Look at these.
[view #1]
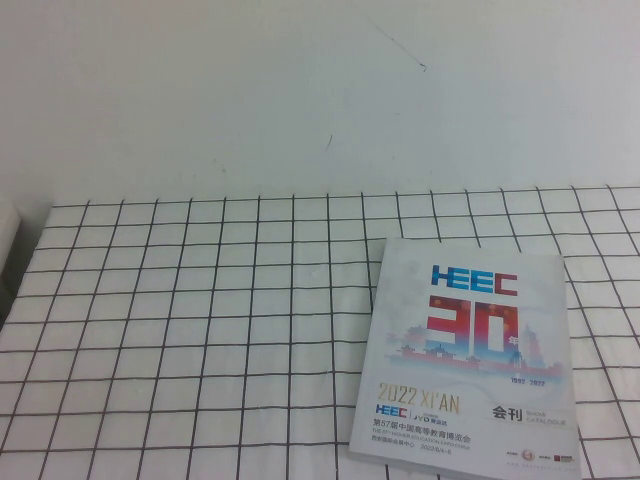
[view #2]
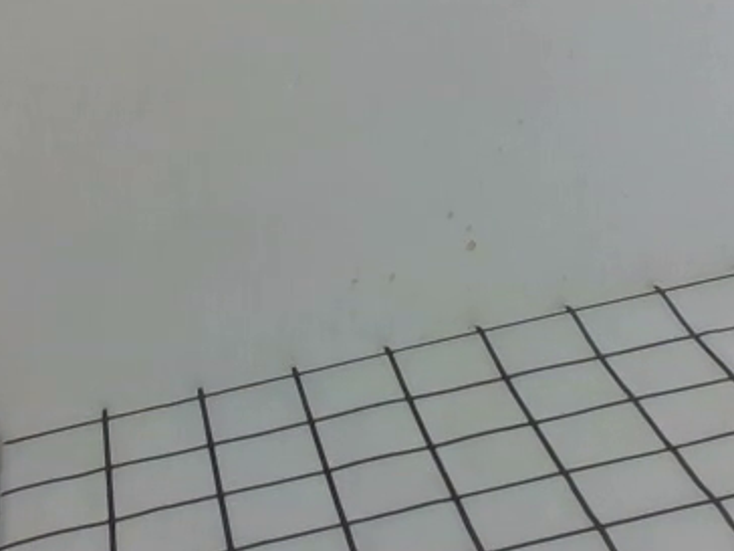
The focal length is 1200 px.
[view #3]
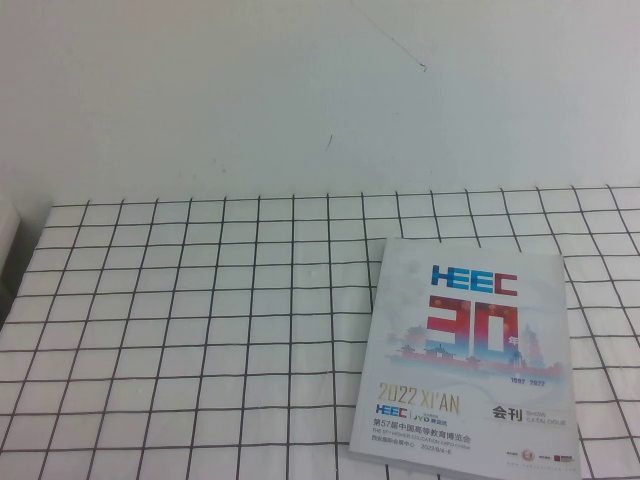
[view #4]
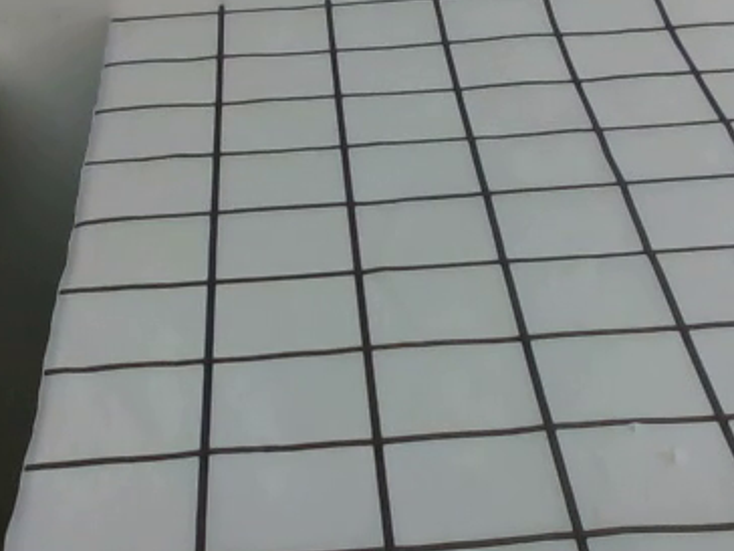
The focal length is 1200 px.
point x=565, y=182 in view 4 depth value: 0.458 m
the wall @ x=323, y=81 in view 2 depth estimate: 0.572 m
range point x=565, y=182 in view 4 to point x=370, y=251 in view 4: 0.084 m
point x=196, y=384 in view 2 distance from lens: 0.640 m
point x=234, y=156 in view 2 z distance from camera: 0.582 m
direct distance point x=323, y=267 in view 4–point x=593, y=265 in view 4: 0.093 m
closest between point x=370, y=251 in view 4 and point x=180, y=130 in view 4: Point x=370, y=251 in view 4
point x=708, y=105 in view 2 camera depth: 0.624 m
